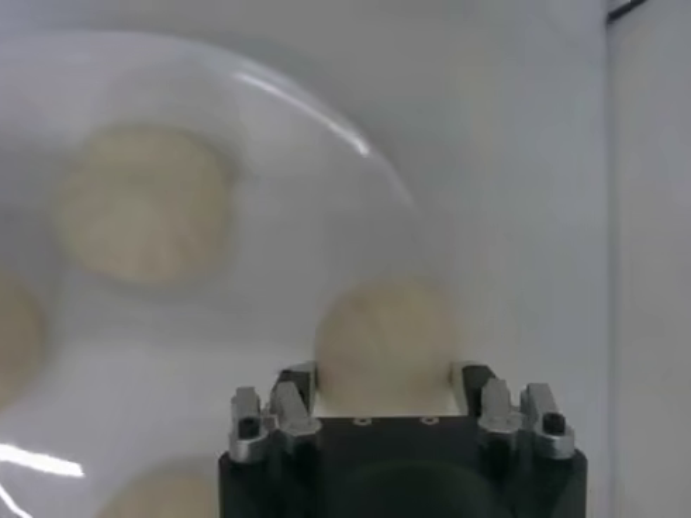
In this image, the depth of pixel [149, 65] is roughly two hundred forty millimetres.
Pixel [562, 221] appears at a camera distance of three hundred twenty-eight millimetres.
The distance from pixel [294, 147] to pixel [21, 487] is two hundred twelve millimetres.
